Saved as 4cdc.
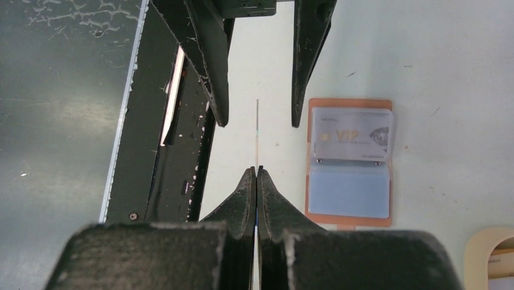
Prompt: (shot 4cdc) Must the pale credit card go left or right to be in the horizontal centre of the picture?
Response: Left.

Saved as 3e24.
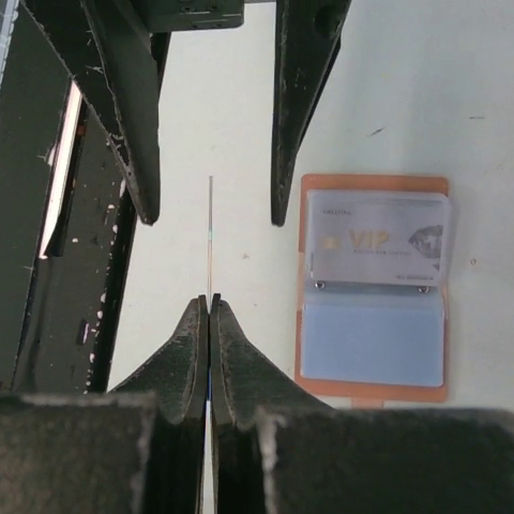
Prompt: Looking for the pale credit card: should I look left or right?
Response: Right.

